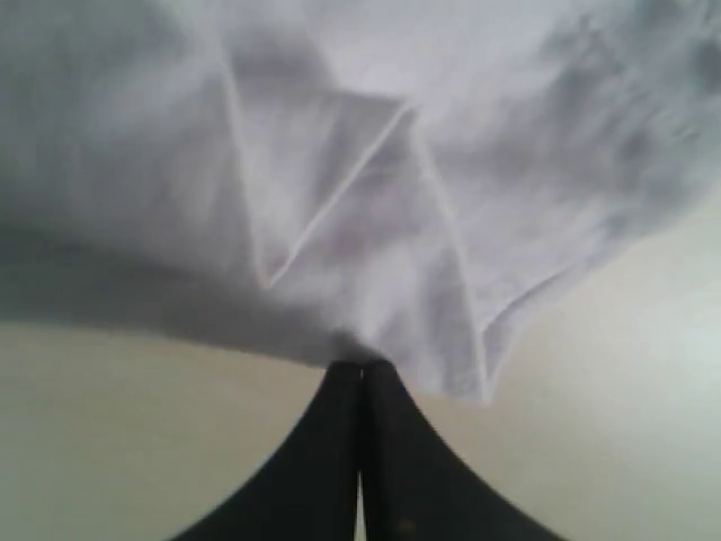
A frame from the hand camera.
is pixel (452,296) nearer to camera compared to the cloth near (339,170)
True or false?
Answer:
false
